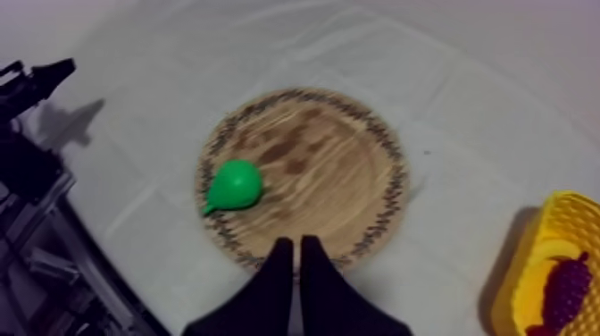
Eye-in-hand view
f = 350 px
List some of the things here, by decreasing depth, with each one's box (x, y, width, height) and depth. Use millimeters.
1. round wooden board: [196, 88, 212, 183], 496 mm
2. green balloon-shaped object: [203, 160, 59, 54], 435 mm
3. yellow plastic basket: [492, 191, 108, 145], 405 mm
4. purple grape bunch: [543, 252, 49, 82], 362 mm

